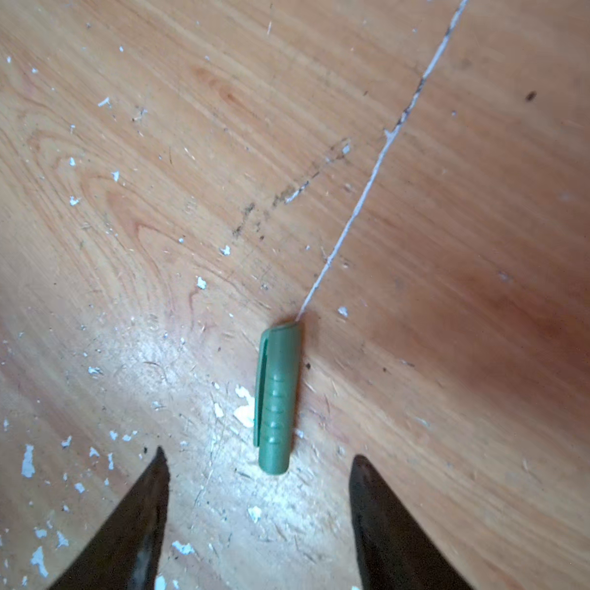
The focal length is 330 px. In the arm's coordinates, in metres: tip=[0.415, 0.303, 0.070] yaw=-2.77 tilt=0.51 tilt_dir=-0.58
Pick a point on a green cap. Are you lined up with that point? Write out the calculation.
Green cap: pixel (280, 342)
Spot straight below the gripper: (284, 417)
Gap right in the image ≈ -0.001 m
Gap up in the image ≈ 0.027 m
Image right, in the arm's axes = (cos(yaw), sin(yaw)) = (cos(-2.77), sin(-2.77)) = (-0.932, -0.363)
Image up, in the arm's axes = (-sin(yaw), cos(yaw)) = (0.363, -0.932)
Move = gap right × image right + gap up × image up = -0.001 × (-0.932, -0.363) + 0.027 × (0.363, -0.932) = (0.011, -0.025) m
Goal = tip + move = (0.415, 0.303) + (0.011, -0.025) = (0.426, 0.278) m
Length of the move = √(0.011² + (-0.025)²) = 0.027 m
Lined up (within 0.02 m)? 0.027 ≥ 0.02, so no
